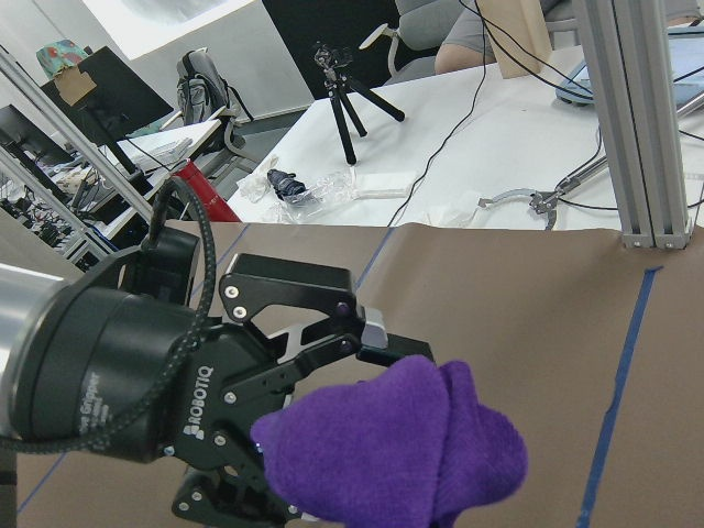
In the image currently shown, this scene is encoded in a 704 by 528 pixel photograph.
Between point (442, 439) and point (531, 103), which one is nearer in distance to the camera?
point (442, 439)

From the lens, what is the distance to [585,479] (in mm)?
457

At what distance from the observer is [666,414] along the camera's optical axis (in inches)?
18.14

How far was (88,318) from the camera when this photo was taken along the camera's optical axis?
22.2 cm

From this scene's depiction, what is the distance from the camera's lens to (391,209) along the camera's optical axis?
1.08 meters

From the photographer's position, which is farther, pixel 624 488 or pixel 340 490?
pixel 624 488

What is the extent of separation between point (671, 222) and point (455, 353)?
0.28 metres

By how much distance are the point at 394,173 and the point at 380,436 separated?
1034 millimetres

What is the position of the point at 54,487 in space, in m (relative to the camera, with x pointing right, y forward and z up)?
(-0.486, 0.824, -0.368)

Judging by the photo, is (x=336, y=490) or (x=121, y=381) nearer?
(x=336, y=490)

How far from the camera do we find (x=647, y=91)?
45.4 cm

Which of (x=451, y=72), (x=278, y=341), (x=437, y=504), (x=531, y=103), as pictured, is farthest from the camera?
(x=451, y=72)

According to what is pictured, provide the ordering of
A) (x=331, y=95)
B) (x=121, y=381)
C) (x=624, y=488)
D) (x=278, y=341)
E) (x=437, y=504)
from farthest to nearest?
(x=331, y=95), (x=624, y=488), (x=278, y=341), (x=121, y=381), (x=437, y=504)

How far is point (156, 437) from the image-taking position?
226 mm

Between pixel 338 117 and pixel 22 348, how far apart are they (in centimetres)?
115.7

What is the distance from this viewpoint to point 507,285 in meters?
0.65

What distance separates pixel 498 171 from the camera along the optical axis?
1.00 meters

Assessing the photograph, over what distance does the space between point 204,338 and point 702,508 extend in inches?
16.42

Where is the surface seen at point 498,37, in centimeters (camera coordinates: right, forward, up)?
(34.6, 119.8, 53.0)

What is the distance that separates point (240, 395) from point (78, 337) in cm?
7.5

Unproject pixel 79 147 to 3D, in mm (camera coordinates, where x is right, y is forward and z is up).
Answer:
(-536, 997, 225)

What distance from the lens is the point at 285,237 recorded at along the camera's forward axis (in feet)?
3.29

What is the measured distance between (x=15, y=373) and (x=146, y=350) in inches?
1.97
